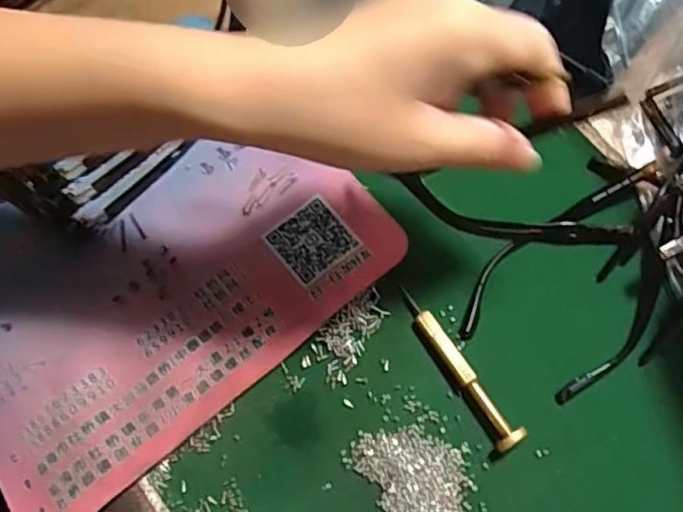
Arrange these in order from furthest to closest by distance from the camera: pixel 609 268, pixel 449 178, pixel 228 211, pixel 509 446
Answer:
1. pixel 449 178
2. pixel 228 211
3. pixel 609 268
4. pixel 509 446

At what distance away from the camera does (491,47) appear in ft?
0.653

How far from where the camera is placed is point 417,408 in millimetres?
291

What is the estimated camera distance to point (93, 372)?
31.0 cm

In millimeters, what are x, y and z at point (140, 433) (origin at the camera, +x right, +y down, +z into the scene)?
(-96, 85, 298)

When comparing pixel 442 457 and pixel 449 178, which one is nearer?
pixel 442 457

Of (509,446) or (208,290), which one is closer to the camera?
(509,446)

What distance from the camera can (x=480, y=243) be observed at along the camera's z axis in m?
0.312

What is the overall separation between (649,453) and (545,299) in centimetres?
8.5

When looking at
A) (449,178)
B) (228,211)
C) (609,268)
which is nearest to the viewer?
(609,268)

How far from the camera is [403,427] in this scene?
0.289 meters

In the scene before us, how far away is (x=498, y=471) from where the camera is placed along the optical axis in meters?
0.278

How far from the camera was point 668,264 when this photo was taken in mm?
293

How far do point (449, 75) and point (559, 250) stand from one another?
0.141 m

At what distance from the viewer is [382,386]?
296 millimetres

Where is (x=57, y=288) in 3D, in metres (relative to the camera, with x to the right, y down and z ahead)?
(-0.148, 0.017, 0.327)

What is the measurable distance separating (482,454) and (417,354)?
56 mm

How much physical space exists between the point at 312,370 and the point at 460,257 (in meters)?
0.095

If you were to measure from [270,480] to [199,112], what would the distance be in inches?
6.99

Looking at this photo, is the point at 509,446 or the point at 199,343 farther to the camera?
the point at 199,343

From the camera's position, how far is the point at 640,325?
0.951ft

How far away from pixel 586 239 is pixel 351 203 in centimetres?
12.4

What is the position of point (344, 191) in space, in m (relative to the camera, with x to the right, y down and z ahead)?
(0.002, -0.035, 0.324)
